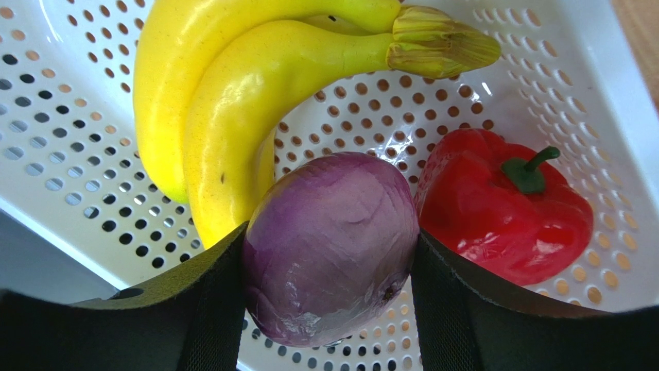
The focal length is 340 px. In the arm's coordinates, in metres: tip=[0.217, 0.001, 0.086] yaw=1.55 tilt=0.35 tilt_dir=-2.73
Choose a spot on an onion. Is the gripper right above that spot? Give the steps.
Onion: at (332, 247)
Where the gripper would land: (332, 231)
Error right in the image ~ 0.005 m
Error up in the image ~ 0.024 m (measured in the arm's xy plane; from this camera angle, the point appears below the landing spot)
Image right, in the arm's axes = (cos(yaw), sin(yaw)) = (cos(1.55), sin(1.55)) = (0.021, 1.000)
Image up, in the arm's axes = (-sin(yaw), cos(yaw)) = (-1.000, 0.021)
Move = error right * image right + error up * image up = 0.005 * (0.021, 1.000) + 0.024 * (-1.000, 0.021) = (-0.024, 0.006) m
Target = tip + move = (0.217, 0.001) + (-0.024, 0.006) = (0.193, 0.007) m
Distance to move = sqrt((-0.024)**2 + 0.006**2) = 0.025 m
Lined up (within 0.02 m)? 0.025 >= 0.02, so no
